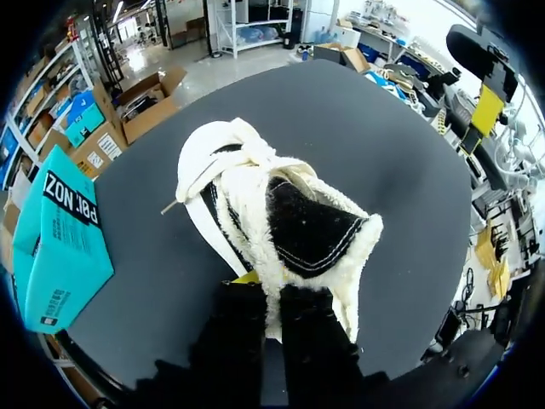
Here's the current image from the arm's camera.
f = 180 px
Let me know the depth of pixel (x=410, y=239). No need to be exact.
22 centimeters
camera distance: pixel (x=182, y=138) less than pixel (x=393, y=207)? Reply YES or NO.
NO
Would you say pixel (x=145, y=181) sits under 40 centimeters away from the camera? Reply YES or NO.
YES
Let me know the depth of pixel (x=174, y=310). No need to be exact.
17 centimeters
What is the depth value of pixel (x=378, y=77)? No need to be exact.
82 centimeters
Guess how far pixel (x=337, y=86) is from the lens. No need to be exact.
40 centimeters
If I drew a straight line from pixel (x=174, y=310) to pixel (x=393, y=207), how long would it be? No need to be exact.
35 centimeters
